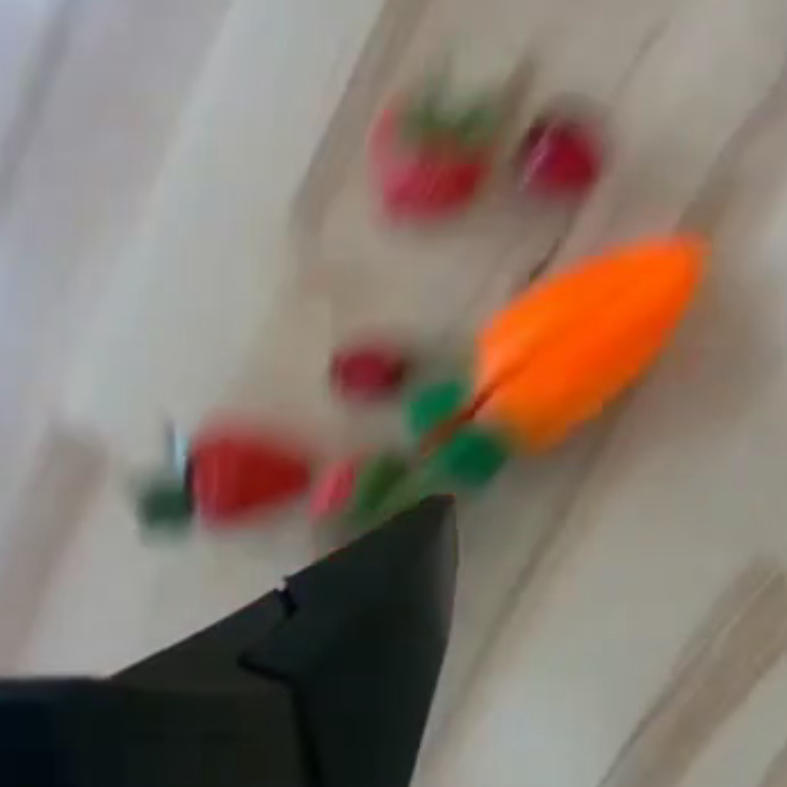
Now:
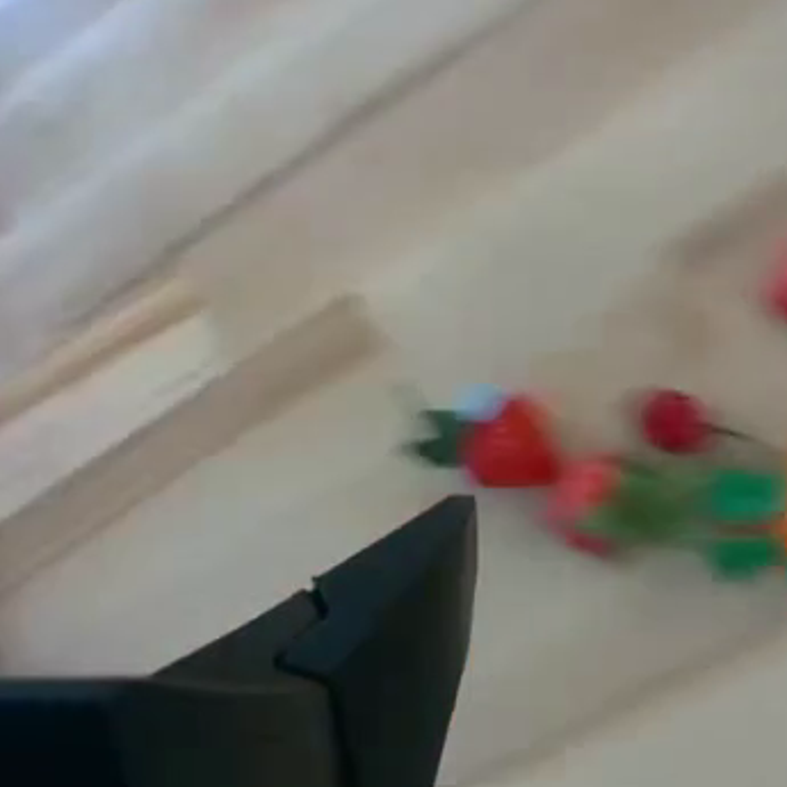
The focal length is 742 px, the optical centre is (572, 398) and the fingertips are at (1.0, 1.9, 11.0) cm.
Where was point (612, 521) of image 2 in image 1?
[361, 489]
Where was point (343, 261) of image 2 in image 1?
[34, 397]
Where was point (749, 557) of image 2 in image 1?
[477, 454]
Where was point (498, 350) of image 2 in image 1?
[193, 388]
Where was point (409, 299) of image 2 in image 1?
[103, 396]
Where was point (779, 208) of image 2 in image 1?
[355, 126]
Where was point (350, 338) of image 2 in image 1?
[80, 464]
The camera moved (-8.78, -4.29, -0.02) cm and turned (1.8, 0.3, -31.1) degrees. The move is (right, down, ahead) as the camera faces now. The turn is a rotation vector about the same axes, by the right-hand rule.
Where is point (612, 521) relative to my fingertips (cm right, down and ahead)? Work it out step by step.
In image 1: (361, 489)
Lens distortion: small
Without the rotation = (361, 489) rotated by (-1.8, -0.3, 31.1) degrees = (334, 388)
Disparity in x = 334 - 612 = -278 px
Pixels from centre = 334 - 572 = -238 px
Depth = (focal length * move right - pixels from centre * move ahead) / disparity = (742 * (-8.78) - (-238) * (-0.02)) / (-278) = (-6514.76 - 4.76) / (-278) = -6519.52 / (-278) = 23.5 cm
Right of the camera = (x - centre x) * depth / focal length = (612 - 572) * 23.5 / 742 = 1.3 cm
Down from the camera = (y - centre y) * depth / focal length = (521 - 398) * 23.5 / 742 = 3.9 cm
Offset = (right, down, depth) - fingertips = (1.3, 3.9, 23.5) - (1.0, 1.9, 11.0) = (0.3, 2.0, 12.5) cm
If I closed now, would that point be between the fingertips? no
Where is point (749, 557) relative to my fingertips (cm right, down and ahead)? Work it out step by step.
In image 1: (477, 454)
Lens distortion: small
Without the rotation = (477, 454) rotated by (-1.8, -0.3, 31.1) degrees = (452, 418)
Disparity in x = 452 - 749 = -297 px
Pixels from centre = 452 - 572 = -120 px
Depth = (focal length * move right - pixels from centre * move ahead) / disparity = (742 * (-8.78) - (-120) * (-0.02)) / (-297) = (-6514.76 - 2.4) / (-297) = -6517.16 / (-297) = 21.9 cm
Right of the camera = (x - centre x) * depth / focal length = (749 - 572) * 21.9 / 742 = 5.2 cm
Down from the camera = (y - centre y) * depth / focal length = (557 - 398) * 21.9 / 742 = 4.7 cm
Offset = (right, down, depth) - fingertips = (5.2, 4.7, 21.9) - (1.0, 1.9, 11.0) = (4.2, 2.8, 10.9) cm
If I closed now, would that point be between the fingertips? no
